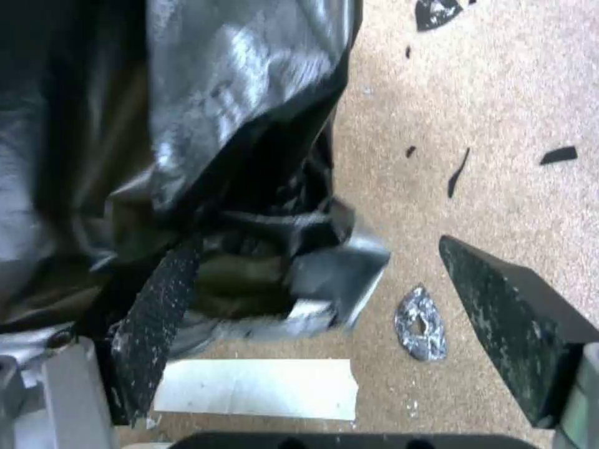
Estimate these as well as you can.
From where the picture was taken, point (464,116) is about 405 millimetres away.
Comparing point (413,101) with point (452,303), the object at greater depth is point (413,101).
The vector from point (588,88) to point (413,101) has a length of 203 millimetres.
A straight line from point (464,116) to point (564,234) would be 157 millimetres long.
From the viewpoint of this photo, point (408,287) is 385 millimetres away.
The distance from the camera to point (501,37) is 410 millimetres.
